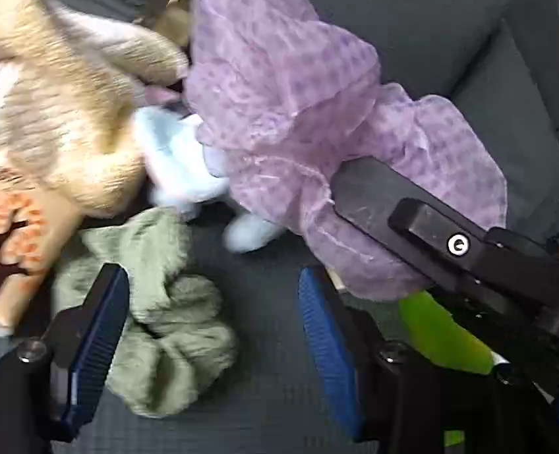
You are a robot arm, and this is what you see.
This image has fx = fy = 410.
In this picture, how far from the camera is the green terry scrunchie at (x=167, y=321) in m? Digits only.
0.189

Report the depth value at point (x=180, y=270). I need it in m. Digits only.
0.186

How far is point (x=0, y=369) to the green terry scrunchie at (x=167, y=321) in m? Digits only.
0.126

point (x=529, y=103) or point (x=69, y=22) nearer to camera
point (x=69, y=22)

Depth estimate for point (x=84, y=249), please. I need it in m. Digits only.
0.181

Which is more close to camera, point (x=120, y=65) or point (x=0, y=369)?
point (x=0, y=369)

